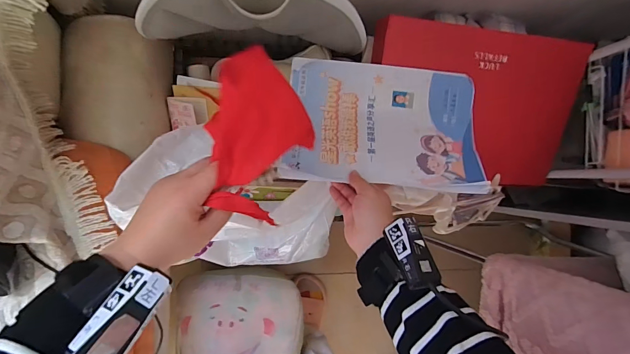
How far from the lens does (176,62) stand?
651 mm

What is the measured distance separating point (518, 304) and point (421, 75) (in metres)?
0.401

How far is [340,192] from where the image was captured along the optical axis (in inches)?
19.37

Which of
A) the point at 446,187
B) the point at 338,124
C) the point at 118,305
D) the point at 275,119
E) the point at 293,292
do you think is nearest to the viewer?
the point at 118,305

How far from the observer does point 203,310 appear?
0.723m

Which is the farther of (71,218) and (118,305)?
(71,218)

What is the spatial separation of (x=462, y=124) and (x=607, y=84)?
28.2 cm

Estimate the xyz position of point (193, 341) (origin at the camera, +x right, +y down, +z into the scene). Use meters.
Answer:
(-0.256, 0.346, 0.717)

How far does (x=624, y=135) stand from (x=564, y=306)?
0.287 m

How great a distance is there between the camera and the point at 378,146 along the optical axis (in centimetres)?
50.0

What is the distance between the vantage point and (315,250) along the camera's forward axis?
2.094 feet

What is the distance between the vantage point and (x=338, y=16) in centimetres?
49.6

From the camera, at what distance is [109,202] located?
42.6 cm

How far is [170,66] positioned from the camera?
630 mm

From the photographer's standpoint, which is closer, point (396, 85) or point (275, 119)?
point (275, 119)

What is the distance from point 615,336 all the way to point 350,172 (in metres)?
0.376

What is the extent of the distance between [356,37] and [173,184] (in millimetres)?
362

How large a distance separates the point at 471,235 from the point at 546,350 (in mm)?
850

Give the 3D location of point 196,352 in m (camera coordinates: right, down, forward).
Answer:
(-0.251, 0.371, 0.720)

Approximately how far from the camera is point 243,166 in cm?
31.5

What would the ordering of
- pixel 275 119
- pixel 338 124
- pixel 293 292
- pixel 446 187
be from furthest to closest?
pixel 293 292 > pixel 338 124 > pixel 446 187 > pixel 275 119

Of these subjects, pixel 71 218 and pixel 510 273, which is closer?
pixel 71 218

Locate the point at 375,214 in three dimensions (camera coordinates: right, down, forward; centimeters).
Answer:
(7.3, 4.5, 40.8)
